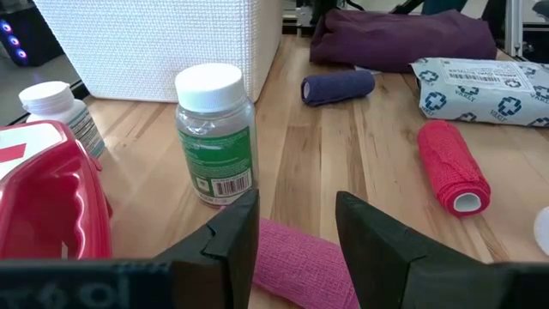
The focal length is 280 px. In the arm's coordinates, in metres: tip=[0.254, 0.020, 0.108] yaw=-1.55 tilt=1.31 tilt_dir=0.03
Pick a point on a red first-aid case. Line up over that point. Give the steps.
Red first-aid case: at (56, 211)
Going straight down, the gripper lands: below the picture
Offset right in the picture ≈ -0.158 m
Offset up in the picture ≈ 0.049 m
Picture right, in the arm's axes = (cos(yaw), sin(yaw)) = (cos(-1.55), sin(-1.55)) = (0.021, -1.000)
Picture up, in the arm's axes = (-sin(yaw), cos(yaw)) = (1.000, 0.021)
Move = offset right × picture right + offset up × picture up = -0.158 × (0.021, -1.000) + 0.049 × (1.000, 0.021) = (0.046, 0.159) m
New position = tip + move = (0.254, 0.020) + (0.046, 0.159) = (0.300, 0.179) m
Distance to move = √(0.046² + 0.159²) = 0.166 m
Already lined up (within 0.02 m)? 0.166 ≥ 0.02, so no
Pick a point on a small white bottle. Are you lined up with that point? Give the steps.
Small white bottle: at (48, 101)
Going straight down, the gripper lands: below the picture
Offset right in the picture ≈ -0.229 m
Offset up in the picture ≈ 0.165 m
Picture right, in the arm's axes = (cos(yaw), sin(yaw)) = (cos(-1.55), sin(-1.55)) = (0.021, -1.000)
Picture up, in the arm's axes = (-sin(yaw), cos(yaw)) = (1.000, 0.021)
Move = offset right × picture right + offset up × picture up = -0.229 × (0.021, -1.000) + 0.165 × (1.000, 0.021) = (0.160, 0.232) m
New position = tip + move = (0.254, 0.020) + (0.160, 0.232) = (0.414, 0.252) m
Distance to move = √(0.160² + 0.232²) = 0.282 m
Lined up (within 0.02 m)? 0.282 ≥ 0.02, so no
